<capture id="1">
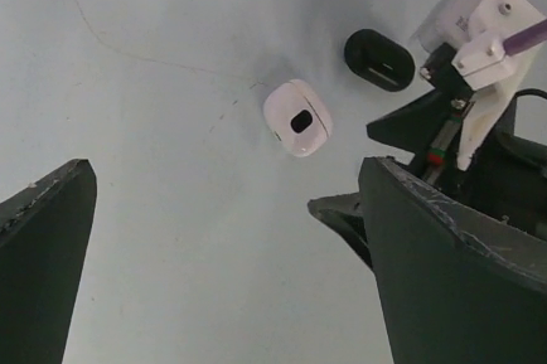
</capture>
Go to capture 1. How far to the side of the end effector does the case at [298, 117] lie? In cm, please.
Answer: In the left-right direction, the case at [298, 117] is displaced from the claw by 5.0 centimetres right.
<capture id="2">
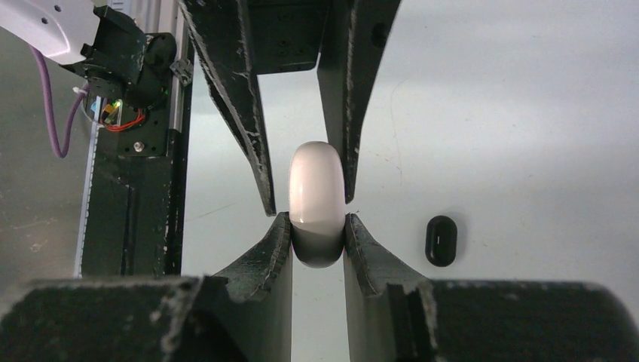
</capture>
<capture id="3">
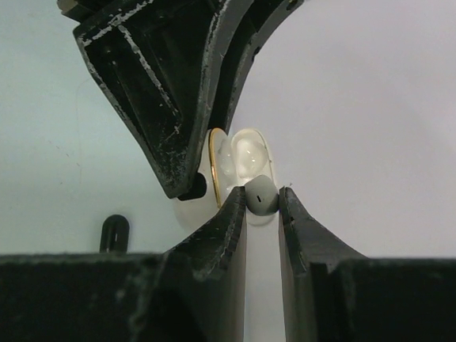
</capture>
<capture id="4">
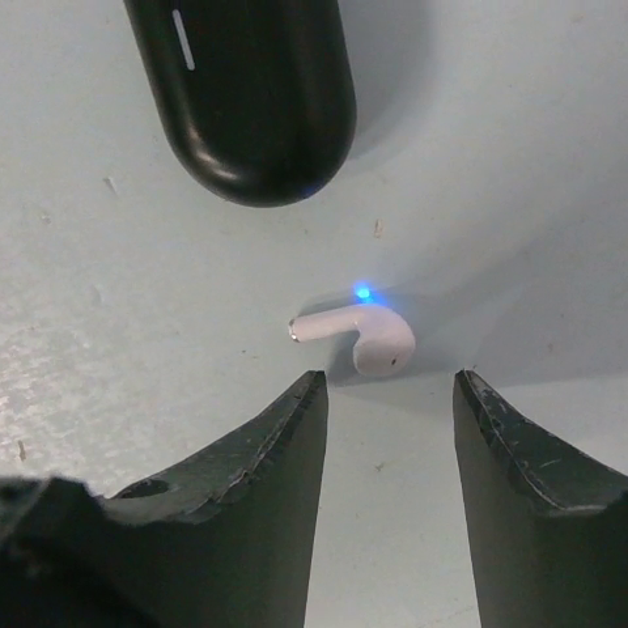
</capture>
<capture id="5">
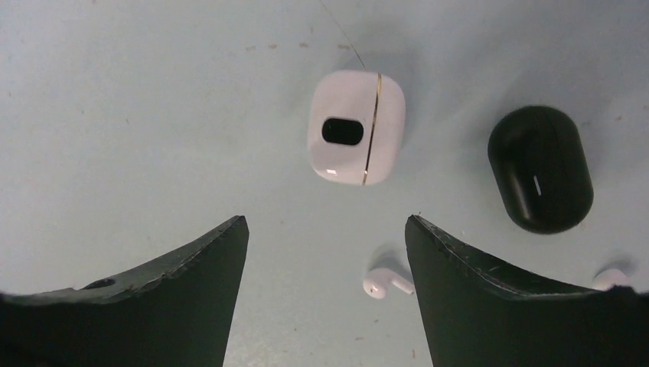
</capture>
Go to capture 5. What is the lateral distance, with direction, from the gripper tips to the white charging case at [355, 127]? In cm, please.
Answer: The lateral move that lines the hand up with the white charging case at [355, 127] is 1.3 centimetres right.
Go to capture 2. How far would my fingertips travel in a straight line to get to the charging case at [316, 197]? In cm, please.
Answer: From the end effector fingertips to the charging case at [316, 197] it is 2.8 centimetres.
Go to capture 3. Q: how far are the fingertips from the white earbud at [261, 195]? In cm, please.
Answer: The gap from the gripper tips to the white earbud at [261, 195] is around 0.8 centimetres.
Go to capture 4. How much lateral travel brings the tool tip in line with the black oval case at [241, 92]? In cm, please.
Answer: The horizontal offset in the image from the tool tip to the black oval case at [241, 92] is 2.8 centimetres left.
